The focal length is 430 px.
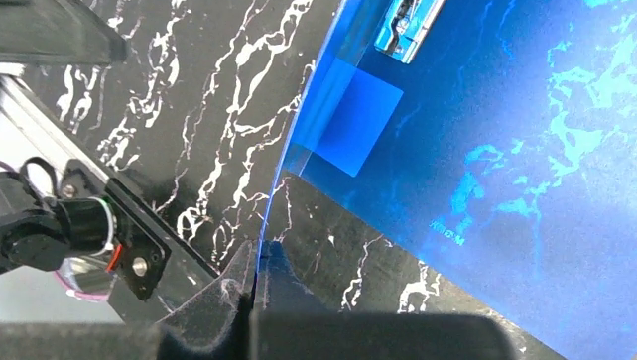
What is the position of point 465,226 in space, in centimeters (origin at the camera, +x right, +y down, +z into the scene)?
(9.7, 3.1, 29.3)

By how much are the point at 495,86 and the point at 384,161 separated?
8.6 cm

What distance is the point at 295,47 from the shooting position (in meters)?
0.356

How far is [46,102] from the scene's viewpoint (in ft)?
1.748

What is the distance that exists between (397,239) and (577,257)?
10.9 centimetres

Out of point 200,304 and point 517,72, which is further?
point 517,72

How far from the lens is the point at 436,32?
30.4 cm

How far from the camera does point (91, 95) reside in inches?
19.18

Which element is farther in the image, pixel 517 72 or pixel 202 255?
pixel 202 255

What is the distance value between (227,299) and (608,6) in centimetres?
27.9

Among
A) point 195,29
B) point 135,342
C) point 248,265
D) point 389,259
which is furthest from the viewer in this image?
point 195,29

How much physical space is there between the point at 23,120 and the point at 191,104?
1.067ft

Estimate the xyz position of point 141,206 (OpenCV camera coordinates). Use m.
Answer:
(-0.191, 0.029, 0.447)

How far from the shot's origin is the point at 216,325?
72mm

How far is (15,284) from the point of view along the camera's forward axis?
0.576m

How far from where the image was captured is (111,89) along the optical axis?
0.470 meters

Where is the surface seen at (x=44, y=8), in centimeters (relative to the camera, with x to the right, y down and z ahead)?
(-10.9, -6.8, 16.3)

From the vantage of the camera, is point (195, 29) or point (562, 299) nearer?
point (562, 299)

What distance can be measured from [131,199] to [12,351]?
18.12 inches

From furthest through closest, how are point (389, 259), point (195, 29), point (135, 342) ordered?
point (195, 29), point (389, 259), point (135, 342)

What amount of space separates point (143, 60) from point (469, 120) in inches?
13.08

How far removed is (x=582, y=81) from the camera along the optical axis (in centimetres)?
26.5

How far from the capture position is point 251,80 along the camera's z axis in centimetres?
37.7
